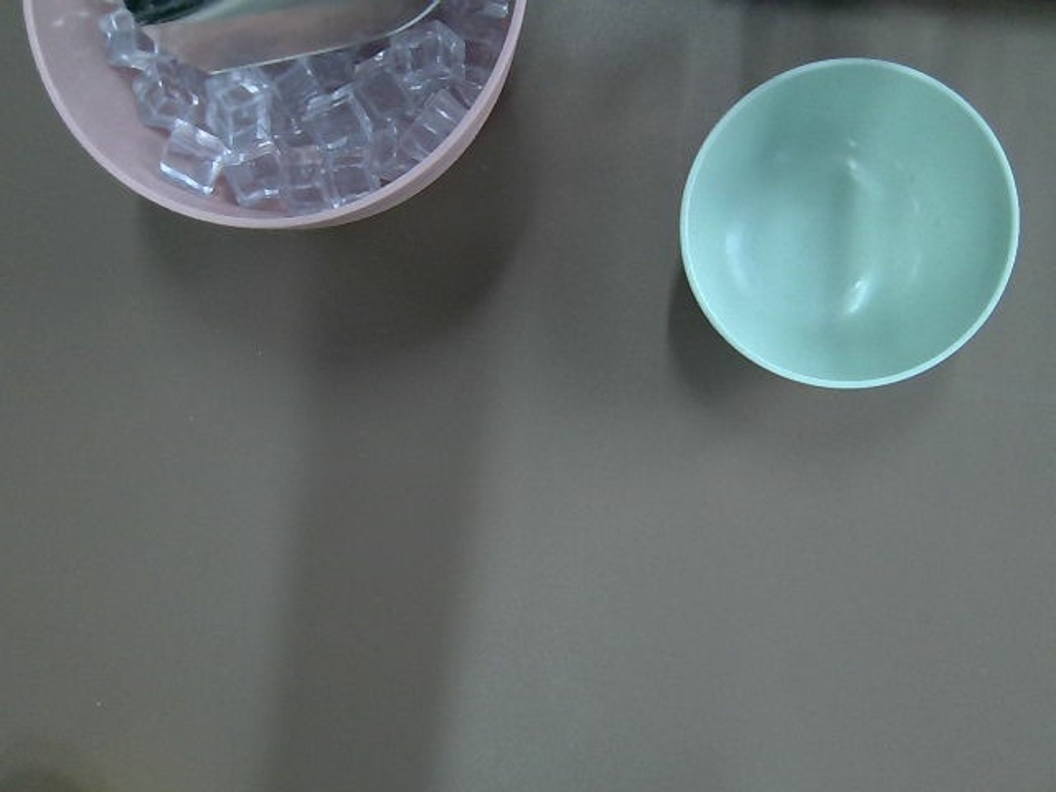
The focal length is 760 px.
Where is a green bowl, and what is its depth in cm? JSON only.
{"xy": [848, 223], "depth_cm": 36.4}
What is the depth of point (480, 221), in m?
0.382
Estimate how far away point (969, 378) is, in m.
0.367
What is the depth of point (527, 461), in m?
0.381
